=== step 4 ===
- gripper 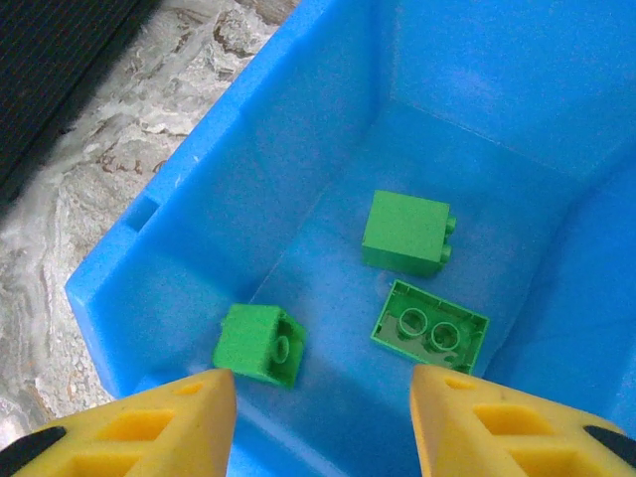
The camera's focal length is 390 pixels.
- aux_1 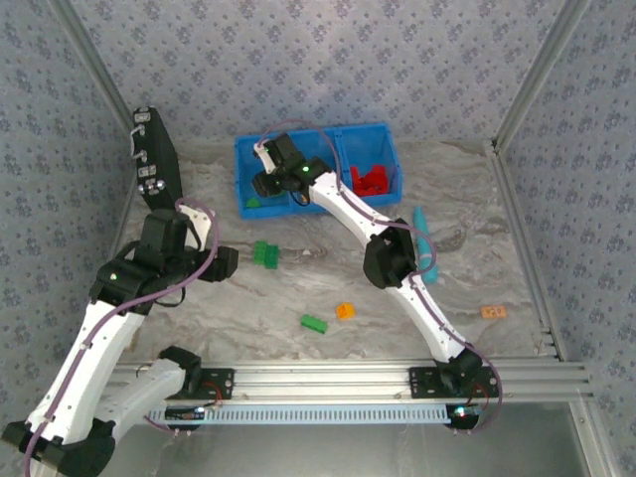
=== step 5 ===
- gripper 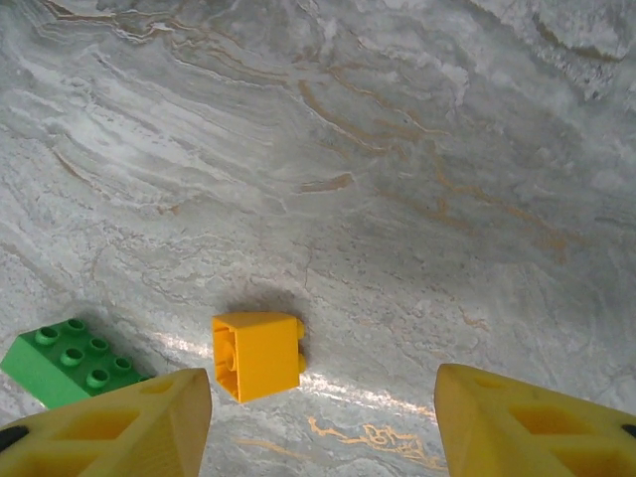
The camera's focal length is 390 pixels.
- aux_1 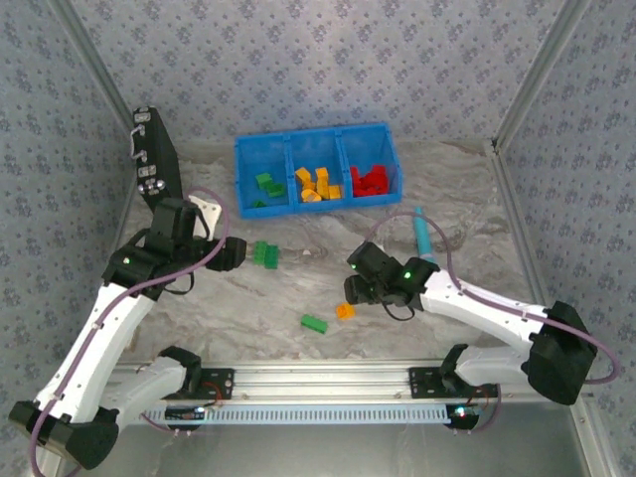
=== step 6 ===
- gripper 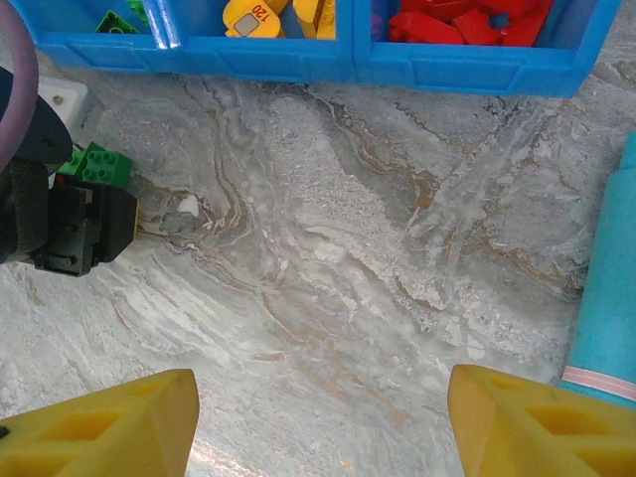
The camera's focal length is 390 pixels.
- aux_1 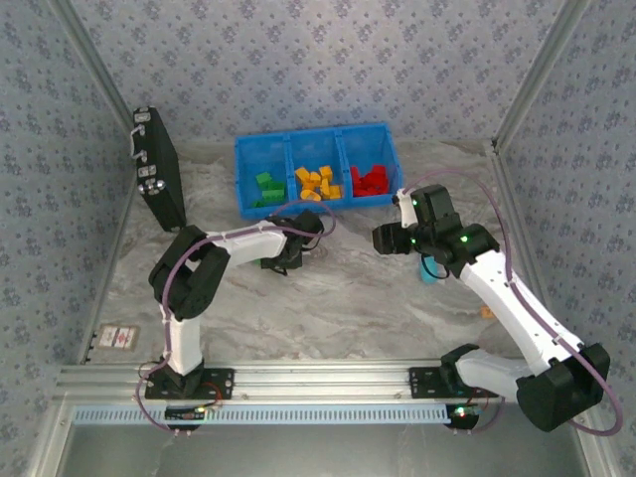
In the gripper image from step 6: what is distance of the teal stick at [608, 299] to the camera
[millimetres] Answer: 229 millimeters
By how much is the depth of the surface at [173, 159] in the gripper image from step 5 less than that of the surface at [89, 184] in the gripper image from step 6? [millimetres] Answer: 86 millimeters
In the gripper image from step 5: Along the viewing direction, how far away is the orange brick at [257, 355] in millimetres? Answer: 161 millimeters
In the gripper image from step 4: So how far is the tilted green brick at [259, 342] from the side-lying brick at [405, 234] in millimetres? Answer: 87 millimeters
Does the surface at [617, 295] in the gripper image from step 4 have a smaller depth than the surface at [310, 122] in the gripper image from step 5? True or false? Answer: true
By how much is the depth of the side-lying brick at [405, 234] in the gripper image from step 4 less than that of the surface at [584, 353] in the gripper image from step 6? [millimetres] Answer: 36 millimeters
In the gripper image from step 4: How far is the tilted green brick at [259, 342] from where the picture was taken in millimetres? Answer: 178 millimeters
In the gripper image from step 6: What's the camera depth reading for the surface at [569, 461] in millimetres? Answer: 54 millimeters
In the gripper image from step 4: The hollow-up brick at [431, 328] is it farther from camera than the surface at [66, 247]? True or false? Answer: false
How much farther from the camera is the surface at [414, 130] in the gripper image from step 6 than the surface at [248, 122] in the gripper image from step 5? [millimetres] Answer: 127 millimeters
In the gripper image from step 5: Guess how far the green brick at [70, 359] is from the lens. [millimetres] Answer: 174 millimeters
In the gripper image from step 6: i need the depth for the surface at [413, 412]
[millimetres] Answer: 265 millimeters
